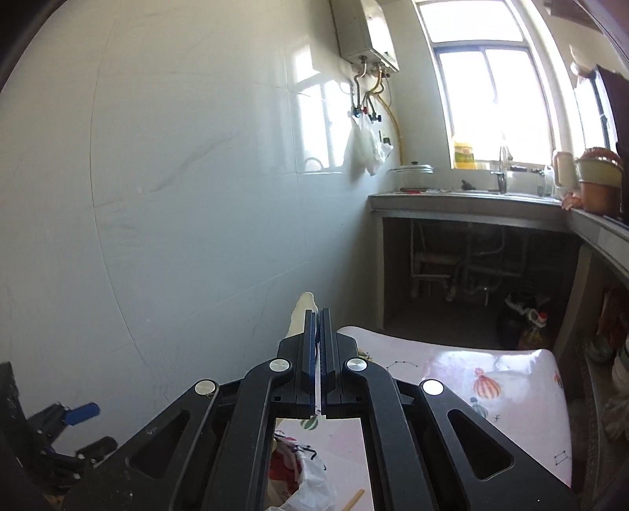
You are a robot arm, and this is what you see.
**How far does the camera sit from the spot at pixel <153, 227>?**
The depth is 429 mm.

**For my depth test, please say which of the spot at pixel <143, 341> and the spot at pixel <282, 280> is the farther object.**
The spot at pixel <282, 280> lies farther out.

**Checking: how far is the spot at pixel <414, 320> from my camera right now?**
It's 1443 mm away.

